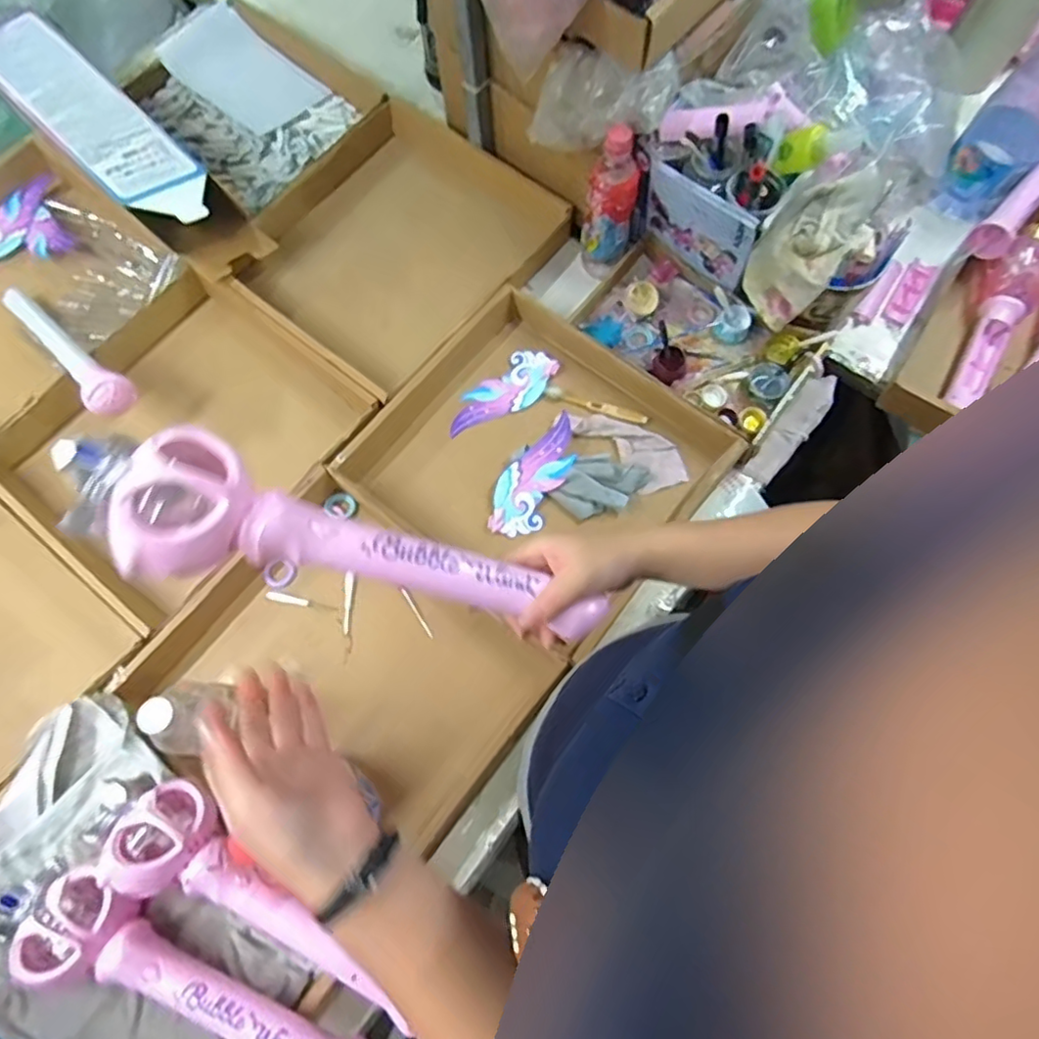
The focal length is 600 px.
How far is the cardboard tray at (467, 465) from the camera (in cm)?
77.1
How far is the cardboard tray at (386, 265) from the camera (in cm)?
85.9
